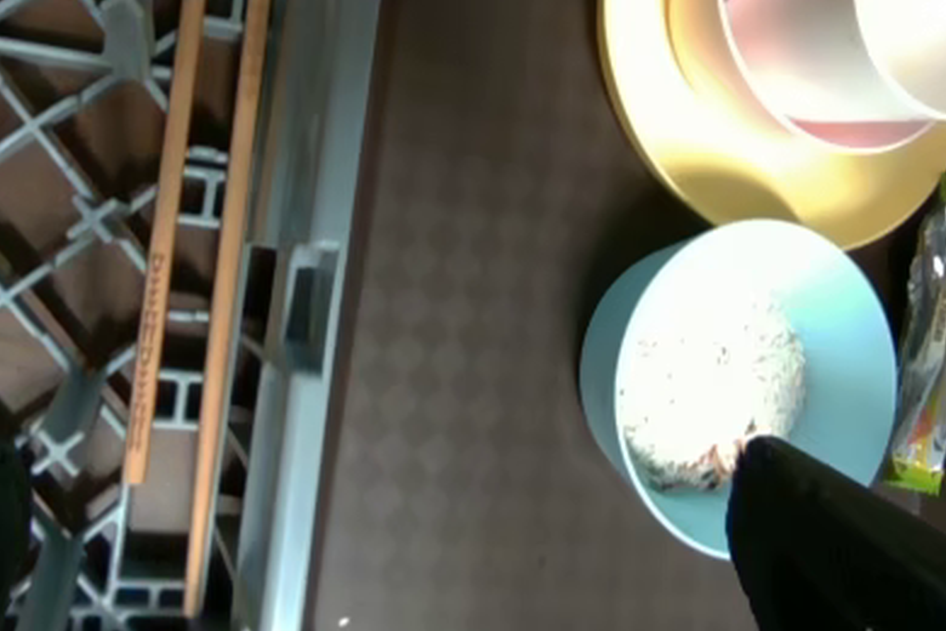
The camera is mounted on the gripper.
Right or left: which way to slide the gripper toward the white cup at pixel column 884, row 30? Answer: right
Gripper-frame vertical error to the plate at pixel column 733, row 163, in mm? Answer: down 56 millimeters
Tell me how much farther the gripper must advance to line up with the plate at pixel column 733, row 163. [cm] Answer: about 22.8 centimeters
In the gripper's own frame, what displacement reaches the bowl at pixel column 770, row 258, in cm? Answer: right 15.1 centimeters, then down 7.7 centimeters, then forward 18.7 centimeters
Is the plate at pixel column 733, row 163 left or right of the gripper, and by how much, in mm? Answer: right 149 millimeters
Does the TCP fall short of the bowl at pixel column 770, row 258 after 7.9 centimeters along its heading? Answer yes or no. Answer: yes
